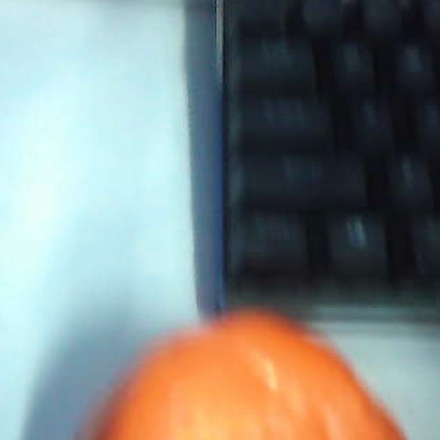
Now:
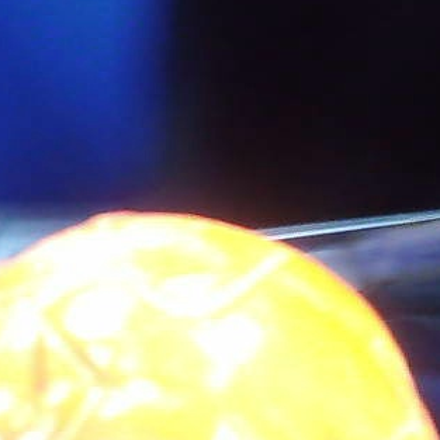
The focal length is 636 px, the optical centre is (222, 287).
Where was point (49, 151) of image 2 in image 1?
out of view
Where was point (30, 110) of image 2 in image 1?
out of view
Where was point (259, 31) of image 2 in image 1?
out of view
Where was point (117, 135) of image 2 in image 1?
out of view
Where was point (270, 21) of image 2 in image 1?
out of view
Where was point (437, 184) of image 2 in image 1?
out of view
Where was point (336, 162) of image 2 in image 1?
out of view
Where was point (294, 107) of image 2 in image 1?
out of view
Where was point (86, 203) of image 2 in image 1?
out of view
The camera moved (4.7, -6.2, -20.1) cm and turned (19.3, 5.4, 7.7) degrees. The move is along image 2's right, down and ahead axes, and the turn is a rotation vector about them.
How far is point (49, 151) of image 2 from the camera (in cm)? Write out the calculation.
Same point in image 1: out of view, so can't triangulate
Depth ≈ 53.9 cm
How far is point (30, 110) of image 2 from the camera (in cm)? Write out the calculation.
Same point in image 1: out of view, so can't triangulate
Depth ≈ 50.8 cm
